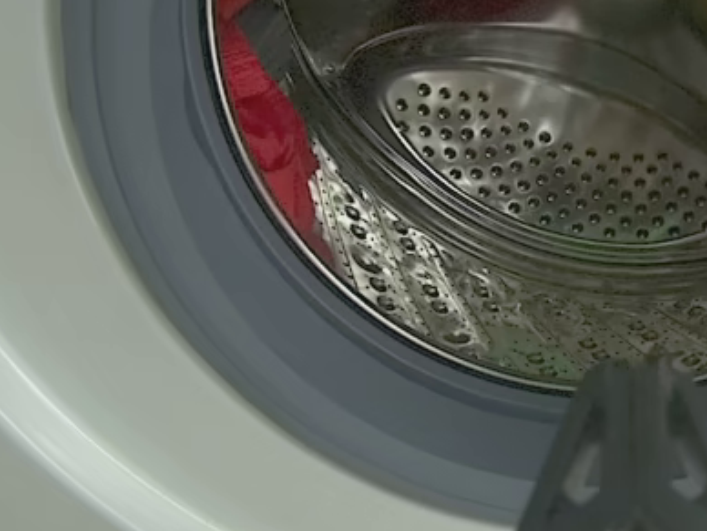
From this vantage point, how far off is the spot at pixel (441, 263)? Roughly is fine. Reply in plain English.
The depth of the spot at pixel (441, 263) is 28 inches.
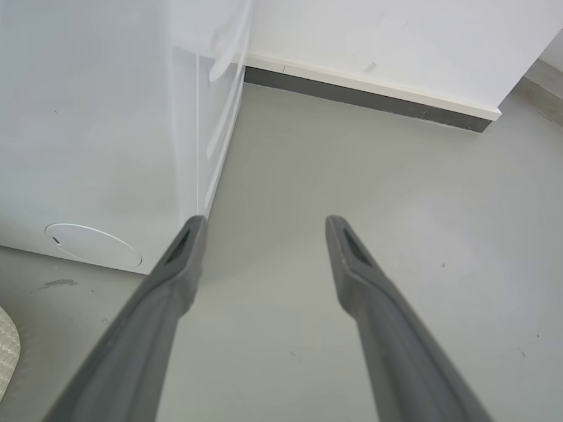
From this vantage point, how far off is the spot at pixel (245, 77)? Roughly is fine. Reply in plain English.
The depth of the spot at pixel (245, 77) is 32 inches.
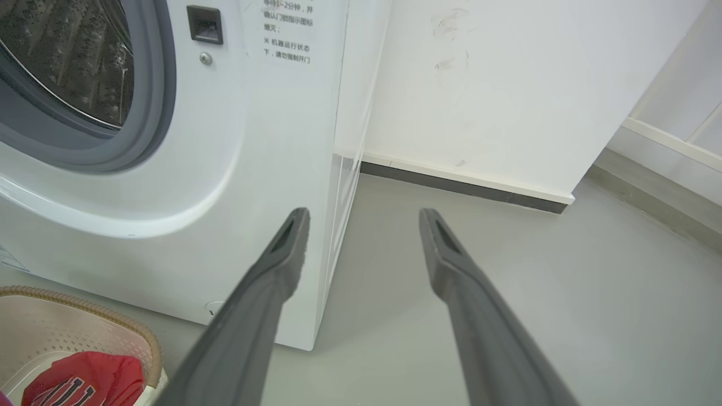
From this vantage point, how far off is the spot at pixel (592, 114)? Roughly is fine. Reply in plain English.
The depth of the spot at pixel (592, 114) is 28 inches.
